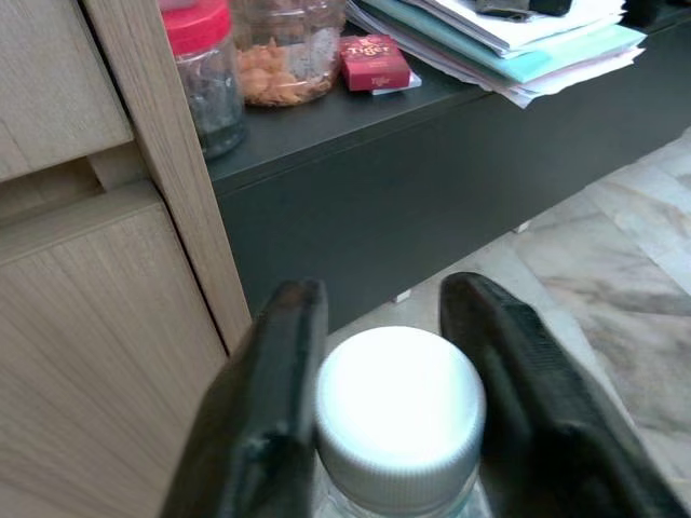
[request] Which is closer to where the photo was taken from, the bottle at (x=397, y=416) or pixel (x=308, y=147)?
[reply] The bottle at (x=397, y=416)
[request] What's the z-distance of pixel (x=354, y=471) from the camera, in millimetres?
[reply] Approx. 66 millimetres
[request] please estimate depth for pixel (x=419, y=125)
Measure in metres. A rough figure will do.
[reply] Approx. 0.47 metres
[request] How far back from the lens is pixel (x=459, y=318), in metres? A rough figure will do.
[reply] Approx. 0.09 metres
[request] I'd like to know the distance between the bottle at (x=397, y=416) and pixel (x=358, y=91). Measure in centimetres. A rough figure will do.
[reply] Approx. 46 centimetres
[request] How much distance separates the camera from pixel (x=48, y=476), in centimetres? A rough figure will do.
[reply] Approx. 23 centimetres
